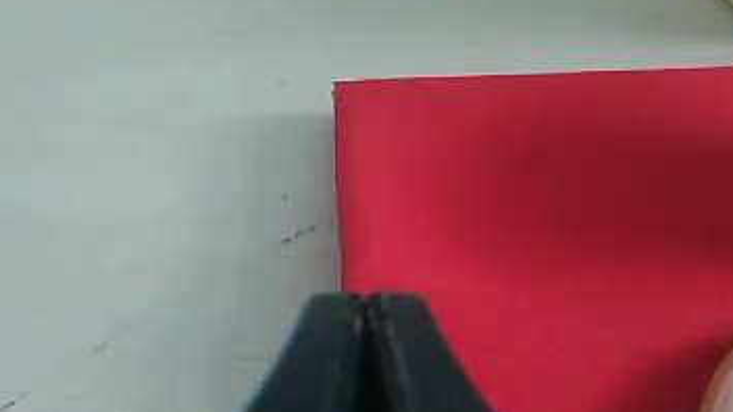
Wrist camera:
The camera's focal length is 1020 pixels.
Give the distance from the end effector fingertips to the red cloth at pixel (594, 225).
258 mm.

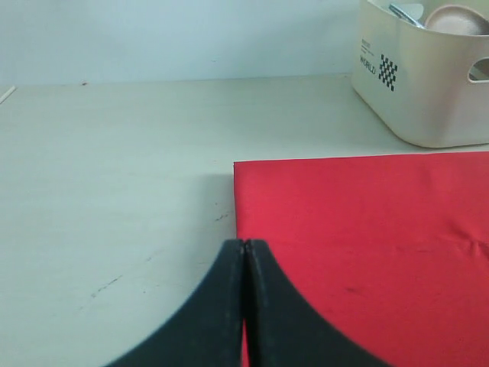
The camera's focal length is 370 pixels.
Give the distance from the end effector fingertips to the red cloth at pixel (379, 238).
254 mm.

